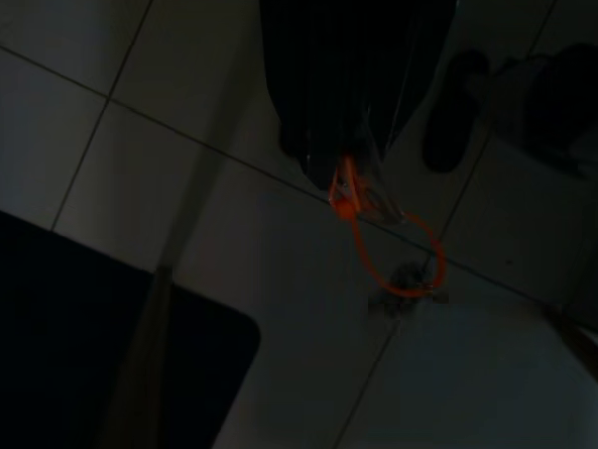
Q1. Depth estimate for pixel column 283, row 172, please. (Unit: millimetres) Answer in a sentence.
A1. From the lens, pixel column 283, row 172 is about 701mm away.

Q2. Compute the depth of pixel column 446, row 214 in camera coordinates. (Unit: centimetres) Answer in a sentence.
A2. The distance from the camera to pixel column 446, row 214 is 68.8cm.

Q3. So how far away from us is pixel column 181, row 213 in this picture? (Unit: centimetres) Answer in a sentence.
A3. Pixel column 181, row 213 lies at roughly 70.5cm from the camera.

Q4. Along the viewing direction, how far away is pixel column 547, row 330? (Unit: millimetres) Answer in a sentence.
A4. The depth of pixel column 547, row 330 is 677mm.

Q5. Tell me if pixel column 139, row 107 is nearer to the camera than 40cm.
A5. no

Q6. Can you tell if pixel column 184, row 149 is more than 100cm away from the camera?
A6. no

